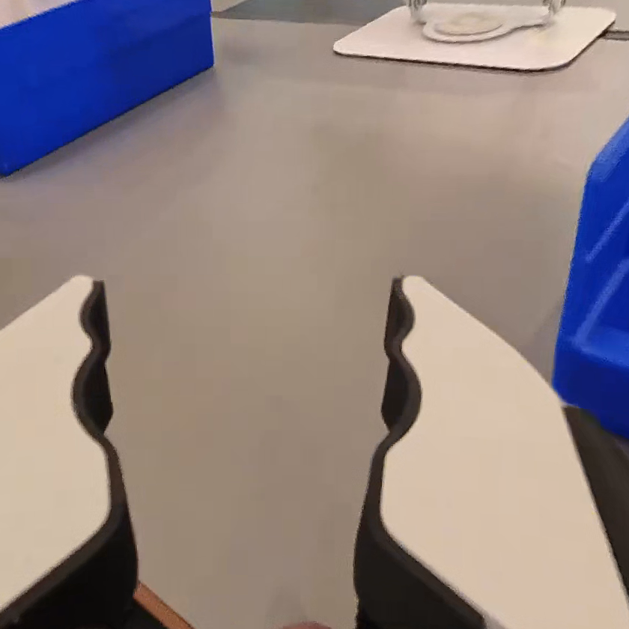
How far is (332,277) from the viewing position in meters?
0.32

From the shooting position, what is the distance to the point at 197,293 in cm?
32.0

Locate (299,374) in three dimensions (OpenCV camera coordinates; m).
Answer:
(-0.009, 0.027, 0.267)

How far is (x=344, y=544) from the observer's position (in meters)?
0.20

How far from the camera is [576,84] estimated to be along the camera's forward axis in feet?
1.60

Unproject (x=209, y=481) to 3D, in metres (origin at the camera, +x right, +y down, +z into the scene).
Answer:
(-0.042, 0.064, 0.226)

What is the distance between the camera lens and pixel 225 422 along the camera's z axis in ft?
0.81

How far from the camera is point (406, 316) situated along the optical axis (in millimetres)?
119

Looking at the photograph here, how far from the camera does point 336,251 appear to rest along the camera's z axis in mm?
339

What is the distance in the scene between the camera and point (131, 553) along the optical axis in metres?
0.08

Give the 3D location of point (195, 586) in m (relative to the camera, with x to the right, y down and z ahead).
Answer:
(-0.041, 0.090, 0.194)

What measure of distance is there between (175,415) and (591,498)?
19.9 cm

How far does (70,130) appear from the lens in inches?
19.66
